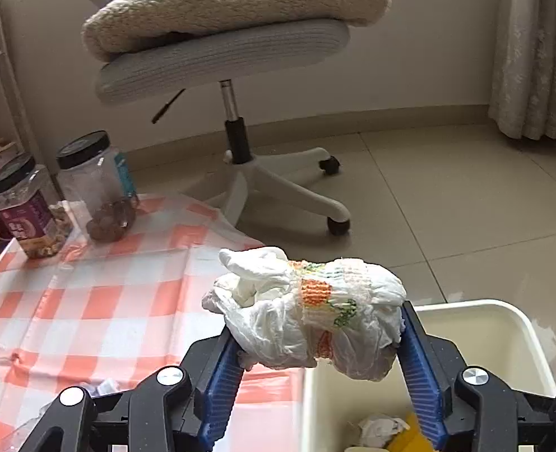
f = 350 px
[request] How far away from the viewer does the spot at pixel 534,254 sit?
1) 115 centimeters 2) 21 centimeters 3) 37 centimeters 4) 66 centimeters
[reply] 4) 66 centimeters
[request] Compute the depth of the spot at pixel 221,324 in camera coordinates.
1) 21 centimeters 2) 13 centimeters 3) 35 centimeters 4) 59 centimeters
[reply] 3) 35 centimeters
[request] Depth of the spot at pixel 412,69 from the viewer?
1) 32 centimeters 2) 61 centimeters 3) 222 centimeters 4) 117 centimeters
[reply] 4) 117 centimeters
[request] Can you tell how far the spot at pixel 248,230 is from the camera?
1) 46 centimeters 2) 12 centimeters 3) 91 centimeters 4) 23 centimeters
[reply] 3) 91 centimeters
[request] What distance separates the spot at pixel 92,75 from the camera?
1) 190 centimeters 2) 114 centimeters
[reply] 2) 114 centimeters
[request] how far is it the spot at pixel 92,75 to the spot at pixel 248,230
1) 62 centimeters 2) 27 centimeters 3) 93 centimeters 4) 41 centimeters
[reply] 3) 93 centimeters
